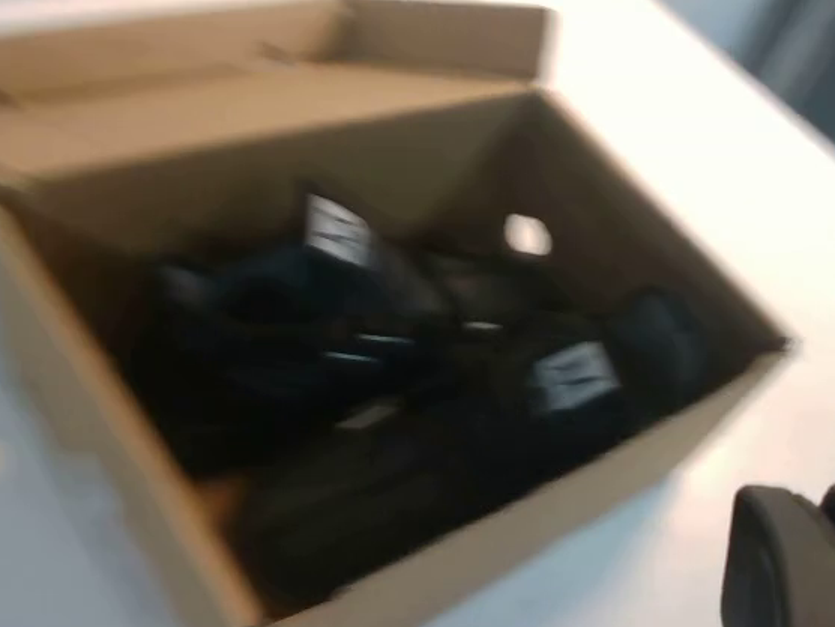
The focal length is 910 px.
Measure the width of the printed label at pixel <575, 375> from the image.
A. 5.5 cm
B. 8.9 cm
C. 3.4 cm
D. 14.6 cm
C. 3.4 cm
Quick one: depth of the box?
A. 41.7 cm
B. 21.7 cm
A. 41.7 cm
